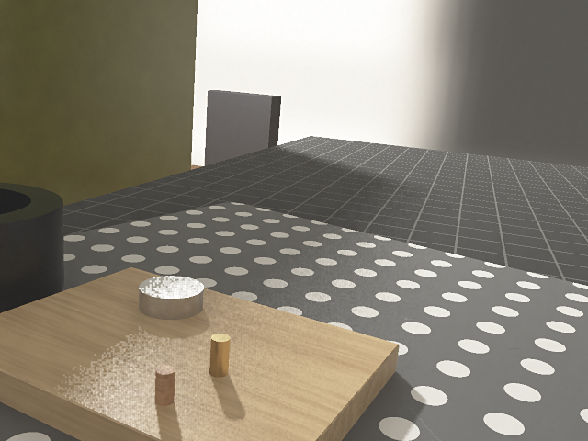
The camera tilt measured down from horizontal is 14 deg.
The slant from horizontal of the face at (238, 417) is 0 deg.
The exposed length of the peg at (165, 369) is 12 millimetres.
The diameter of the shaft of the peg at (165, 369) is 7 millimetres.
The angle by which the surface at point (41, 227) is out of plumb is 0 deg.
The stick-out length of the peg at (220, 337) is 15 millimetres.
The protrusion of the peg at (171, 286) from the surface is 10 millimetres.
